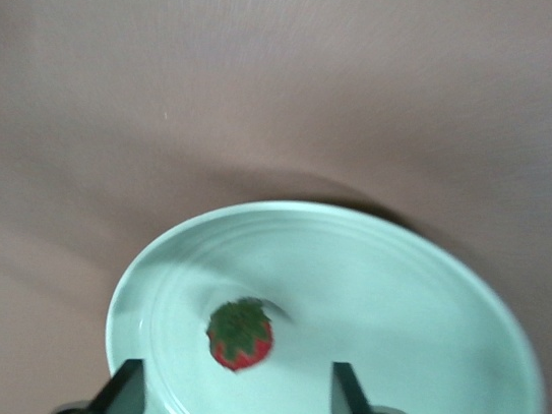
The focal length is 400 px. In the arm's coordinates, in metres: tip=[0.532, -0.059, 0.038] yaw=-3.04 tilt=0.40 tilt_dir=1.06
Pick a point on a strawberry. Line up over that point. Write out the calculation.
Strawberry: pixel (240, 334)
Going straight down, the gripper lands at: (247, 366)
Error right in the image: about -0.005 m
Error up in the image: about 0.014 m
Image right, in the arm's axes = (cos(yaw), sin(yaw)) = (cos(-3.04), sin(-3.04)) = (-0.995, -0.101)
Image up, in the arm's axes = (-sin(yaw), cos(yaw)) = (0.101, -0.995)
Move = error right * image right + error up * image up = -0.005 * (-0.995, -0.101) + 0.014 * (0.101, -0.995) = (0.006, -0.013) m
Target = tip + move = (0.532, -0.059) + (0.006, -0.013) = (0.538, -0.072) m
Distance to move = sqrt(0.006^2 + (-0.013)^2) = 0.014 m
Lined up to begin with (within 0.02 m)? 0.014 < 0.02, so yes
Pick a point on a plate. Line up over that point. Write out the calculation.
Plate: pixel (421, 330)
Going straight down, the gripper lands at: (247, 366)
Error right in the image: about 0.075 m
Error up in the image: about 0.013 m
Image right, in the arm's axes = (cos(yaw), sin(yaw)) = (cos(-3.04), sin(-3.04)) = (-0.995, -0.101)
Image up, in the arm's axes = (-sin(yaw), cos(yaw)) = (0.101, -0.995)
Move = error right * image right + error up * image up = 0.075 * (-0.995, -0.101) + 0.013 * (0.101, -0.995) = (-0.073, -0.021) m
Target = tip + move = (0.532, -0.059) + (-0.073, -0.021) = (0.459, -0.080) m
Distance to move = sqrt((-0.073)^2 + (-0.021)^2) = 0.076 m
Lined up to begin with (within 0.02 m)? 0.076 >= 0.02, so no
